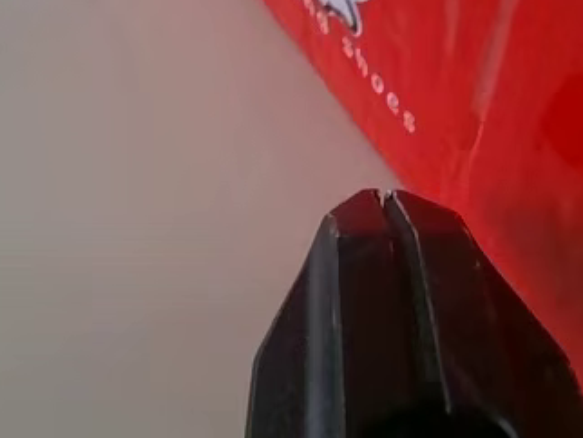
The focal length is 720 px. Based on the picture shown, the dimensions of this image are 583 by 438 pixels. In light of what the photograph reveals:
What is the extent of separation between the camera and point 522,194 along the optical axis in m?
0.097

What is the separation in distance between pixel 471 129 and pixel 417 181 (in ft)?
0.107

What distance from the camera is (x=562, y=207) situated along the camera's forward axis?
0.295 ft

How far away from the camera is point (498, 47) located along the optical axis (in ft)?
0.281

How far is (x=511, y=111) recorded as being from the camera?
90 mm

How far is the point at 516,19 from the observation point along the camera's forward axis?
80 mm

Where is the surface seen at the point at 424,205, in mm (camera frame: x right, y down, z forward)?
(16, -2, 86)

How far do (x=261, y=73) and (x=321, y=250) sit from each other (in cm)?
8.4

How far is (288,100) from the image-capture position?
0.149 meters

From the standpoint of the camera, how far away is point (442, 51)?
0.098 m

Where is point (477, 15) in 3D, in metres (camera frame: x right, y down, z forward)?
(0.023, -0.025, 0.087)

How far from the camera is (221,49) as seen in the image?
0.516 ft

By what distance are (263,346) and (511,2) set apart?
0.156ft

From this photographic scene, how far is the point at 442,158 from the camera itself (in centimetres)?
11.5

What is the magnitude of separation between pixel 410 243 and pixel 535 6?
3.0 centimetres

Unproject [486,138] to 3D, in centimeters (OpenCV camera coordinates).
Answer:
(2.7, -1.1, 9.9)
